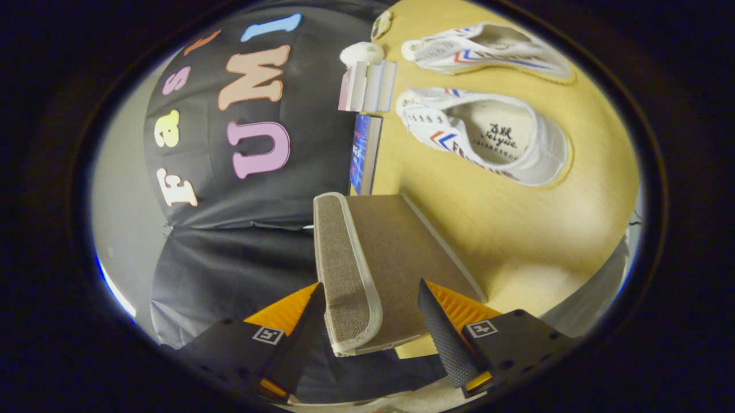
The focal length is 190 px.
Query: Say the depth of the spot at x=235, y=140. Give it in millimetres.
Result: ~643 millimetres
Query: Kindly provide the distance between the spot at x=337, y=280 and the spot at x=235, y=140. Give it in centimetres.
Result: ~89.7 centimetres
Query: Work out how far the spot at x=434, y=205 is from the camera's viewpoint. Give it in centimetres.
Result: ~28.2 centimetres
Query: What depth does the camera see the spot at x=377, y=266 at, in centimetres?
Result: ~20.3 centimetres
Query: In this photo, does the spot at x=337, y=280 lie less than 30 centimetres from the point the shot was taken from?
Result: Yes
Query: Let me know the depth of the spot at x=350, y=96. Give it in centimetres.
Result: ~37.4 centimetres
